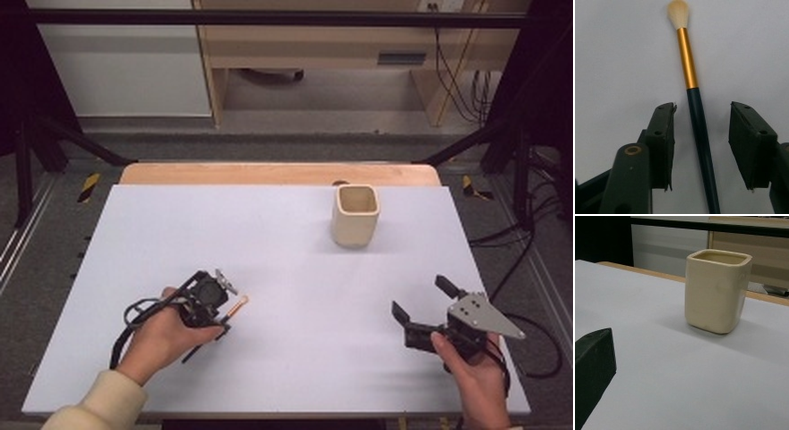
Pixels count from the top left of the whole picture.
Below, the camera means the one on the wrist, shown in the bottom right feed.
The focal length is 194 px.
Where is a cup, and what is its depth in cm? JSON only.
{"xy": [717, 290], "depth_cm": 25.6}
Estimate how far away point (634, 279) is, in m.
0.505
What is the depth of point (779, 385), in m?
0.214
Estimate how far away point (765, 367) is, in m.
0.238
